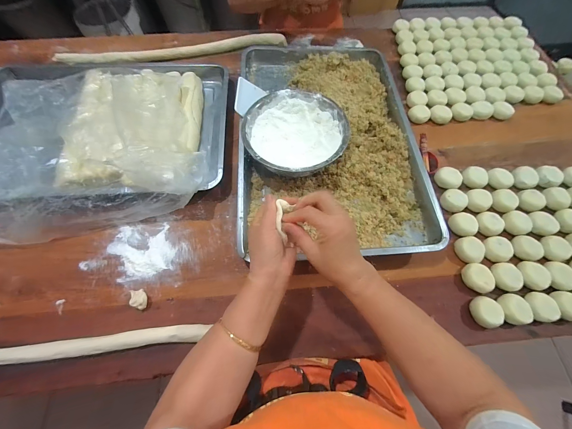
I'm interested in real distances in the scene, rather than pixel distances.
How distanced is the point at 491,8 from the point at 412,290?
262.6 centimetres

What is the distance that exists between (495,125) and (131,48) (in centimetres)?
102.0

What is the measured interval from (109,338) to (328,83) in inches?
28.18

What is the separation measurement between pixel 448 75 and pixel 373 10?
1.55 meters

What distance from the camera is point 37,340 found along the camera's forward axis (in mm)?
450

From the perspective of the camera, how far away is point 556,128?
2.021ft

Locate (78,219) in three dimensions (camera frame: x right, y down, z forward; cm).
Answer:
(-41.6, 0.9, 48.9)

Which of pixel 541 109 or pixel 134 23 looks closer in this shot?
pixel 541 109

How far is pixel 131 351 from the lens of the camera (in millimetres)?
427

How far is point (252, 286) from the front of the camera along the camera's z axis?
0.32 m

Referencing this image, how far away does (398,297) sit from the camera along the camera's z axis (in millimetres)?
326

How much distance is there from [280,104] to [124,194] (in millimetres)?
388

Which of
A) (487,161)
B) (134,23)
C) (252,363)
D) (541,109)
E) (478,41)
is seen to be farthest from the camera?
(134,23)

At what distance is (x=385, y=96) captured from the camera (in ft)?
2.05

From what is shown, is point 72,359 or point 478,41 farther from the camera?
point 478,41

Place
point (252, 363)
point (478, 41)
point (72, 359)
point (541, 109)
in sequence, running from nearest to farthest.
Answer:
point (252, 363)
point (72, 359)
point (541, 109)
point (478, 41)

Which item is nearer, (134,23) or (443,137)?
(443,137)

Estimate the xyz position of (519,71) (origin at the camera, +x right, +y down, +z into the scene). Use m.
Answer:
(0.641, -0.391, 0.669)

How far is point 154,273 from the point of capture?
1.567ft

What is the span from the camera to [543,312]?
0.43 metres

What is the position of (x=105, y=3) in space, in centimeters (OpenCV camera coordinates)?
(-78.4, -92.0, 106.3)

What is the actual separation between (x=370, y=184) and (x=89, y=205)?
0.57 meters

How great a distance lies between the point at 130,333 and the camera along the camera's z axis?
0.43m
